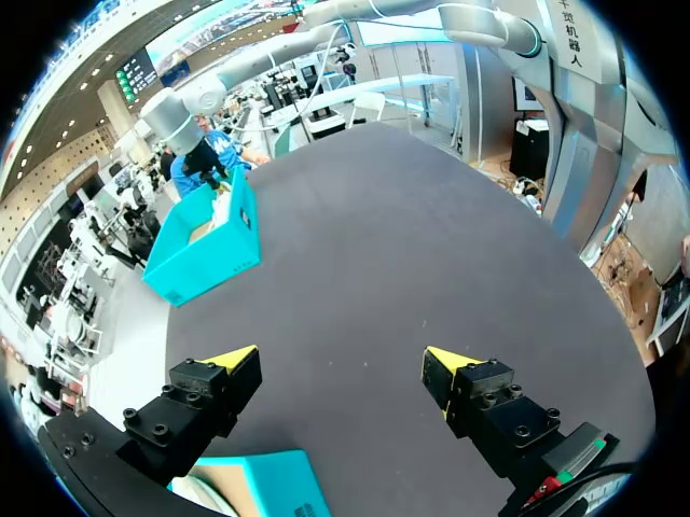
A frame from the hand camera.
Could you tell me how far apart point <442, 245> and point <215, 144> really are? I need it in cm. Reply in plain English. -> The segment joining point <442, 245> and point <215, 144> has a length of 141.8 cm.
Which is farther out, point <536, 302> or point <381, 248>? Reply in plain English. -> Depth comparison of point <536, 302> and point <381, 248>: the farther is point <381, 248>.
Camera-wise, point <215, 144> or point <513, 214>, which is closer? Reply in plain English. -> When point <215, 144> and point <513, 214> are compared by distance to the camera, the closer is point <513, 214>.
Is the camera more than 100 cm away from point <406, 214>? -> no
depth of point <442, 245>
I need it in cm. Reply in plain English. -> The depth of point <442, 245> is 41.6 cm.
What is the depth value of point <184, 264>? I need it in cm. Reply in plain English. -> The distance from the camera to point <184, 264> is 43.3 cm.
